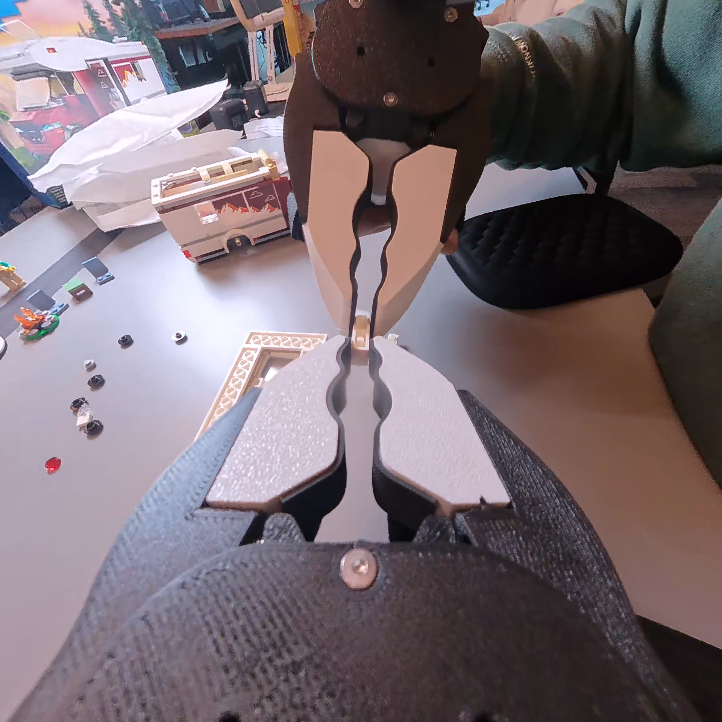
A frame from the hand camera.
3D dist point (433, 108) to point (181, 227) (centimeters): 26.9
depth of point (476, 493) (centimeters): 6.6
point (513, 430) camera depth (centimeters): 18.6
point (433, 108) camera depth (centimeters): 13.0
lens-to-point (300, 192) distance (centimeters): 13.7
